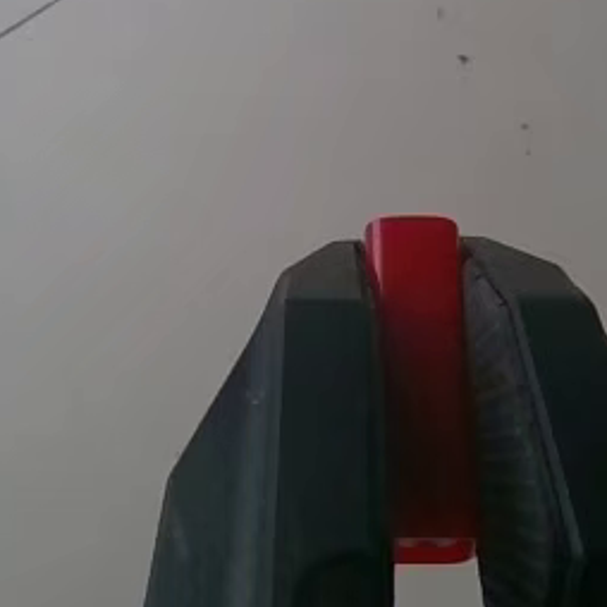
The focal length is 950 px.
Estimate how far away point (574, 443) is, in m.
0.065
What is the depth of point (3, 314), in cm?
20.2
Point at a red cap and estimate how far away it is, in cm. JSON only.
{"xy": [417, 340], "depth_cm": 8.7}
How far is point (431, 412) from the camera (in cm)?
8.3
